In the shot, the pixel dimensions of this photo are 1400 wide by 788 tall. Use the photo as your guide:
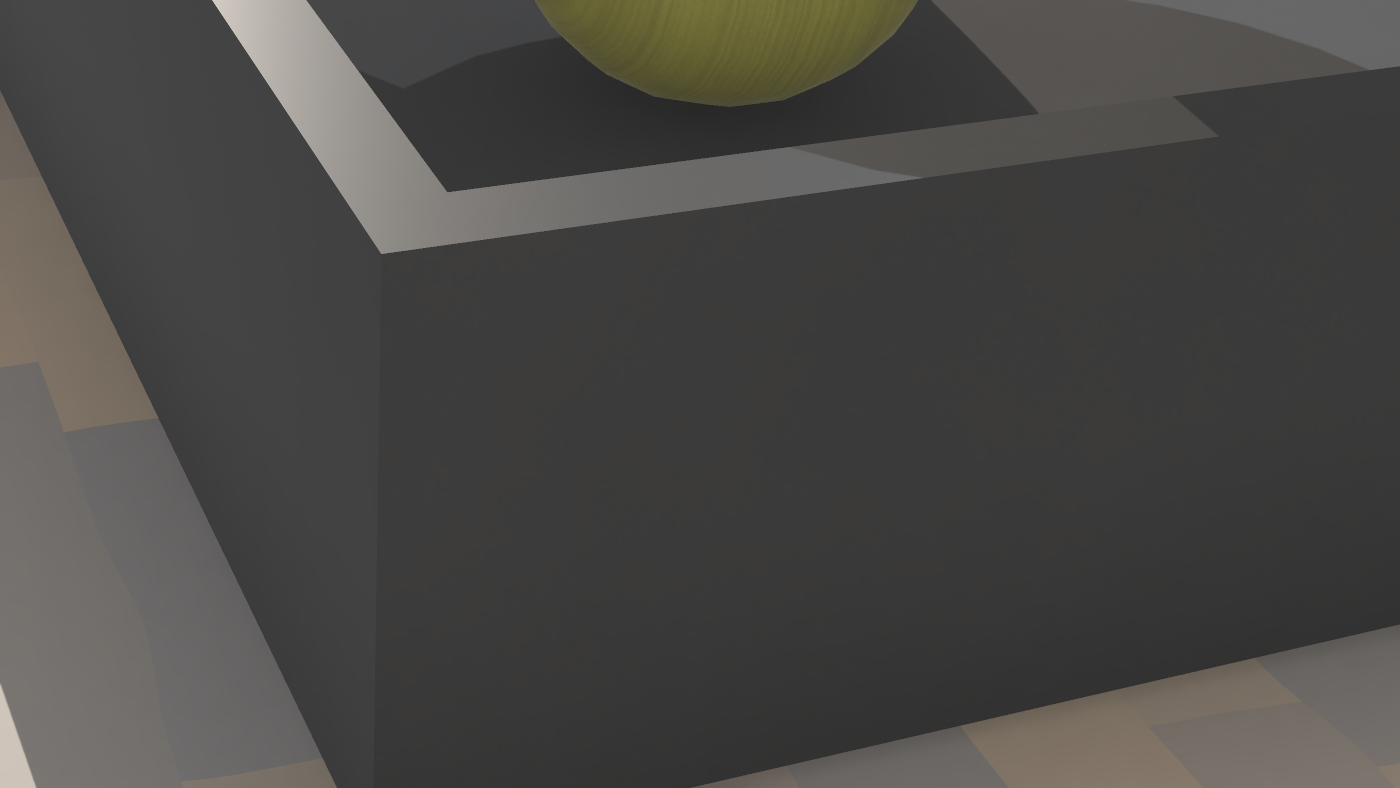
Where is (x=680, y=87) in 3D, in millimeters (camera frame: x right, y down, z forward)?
(-3, -49, 426)

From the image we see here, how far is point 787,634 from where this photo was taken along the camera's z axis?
29.7 cm

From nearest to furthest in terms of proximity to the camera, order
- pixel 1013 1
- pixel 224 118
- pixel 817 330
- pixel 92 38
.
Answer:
1. pixel 817 330
2. pixel 224 118
3. pixel 92 38
4. pixel 1013 1

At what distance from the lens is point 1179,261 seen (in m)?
0.292

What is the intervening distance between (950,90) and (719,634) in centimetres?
18.9

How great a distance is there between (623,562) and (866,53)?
17.0cm

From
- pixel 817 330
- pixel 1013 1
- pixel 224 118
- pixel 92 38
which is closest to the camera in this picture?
pixel 817 330

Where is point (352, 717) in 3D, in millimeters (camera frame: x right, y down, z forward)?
(-37, 35, 287)

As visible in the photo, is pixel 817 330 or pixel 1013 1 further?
pixel 1013 1

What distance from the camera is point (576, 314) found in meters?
0.262

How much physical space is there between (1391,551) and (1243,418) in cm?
3.7

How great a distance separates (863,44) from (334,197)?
17.8cm

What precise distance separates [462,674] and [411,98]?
0.592 feet

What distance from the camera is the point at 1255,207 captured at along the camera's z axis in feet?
0.958

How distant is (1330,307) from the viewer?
305 mm

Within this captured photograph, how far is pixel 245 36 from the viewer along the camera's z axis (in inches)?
11.31

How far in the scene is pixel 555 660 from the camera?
0.933ft

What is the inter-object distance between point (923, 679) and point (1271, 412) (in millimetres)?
51

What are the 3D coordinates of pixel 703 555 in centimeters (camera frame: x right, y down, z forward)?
(0.0, 1.7, 28.5)

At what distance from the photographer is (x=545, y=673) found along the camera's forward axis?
11.21 inches

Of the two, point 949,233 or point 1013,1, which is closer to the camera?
point 949,233

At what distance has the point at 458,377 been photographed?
0.260m
